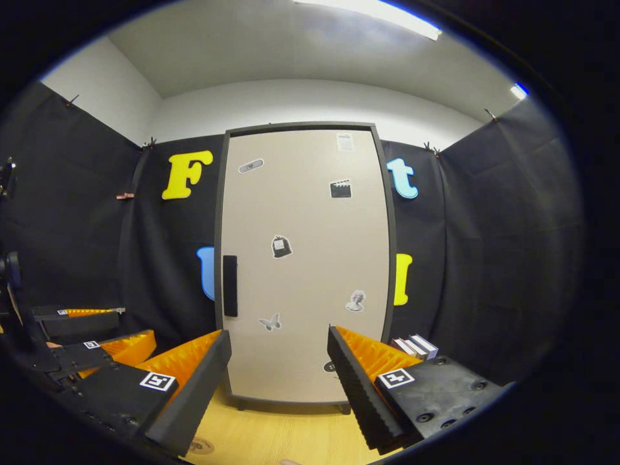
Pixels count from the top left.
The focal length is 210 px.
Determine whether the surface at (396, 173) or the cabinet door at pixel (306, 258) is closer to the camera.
cabinet door at pixel (306, 258)

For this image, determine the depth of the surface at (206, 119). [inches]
44.5

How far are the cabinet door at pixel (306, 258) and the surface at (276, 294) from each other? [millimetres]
95

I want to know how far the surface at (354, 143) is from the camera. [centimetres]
40.0

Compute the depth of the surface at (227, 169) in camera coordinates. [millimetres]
408

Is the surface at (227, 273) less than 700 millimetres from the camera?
Yes.

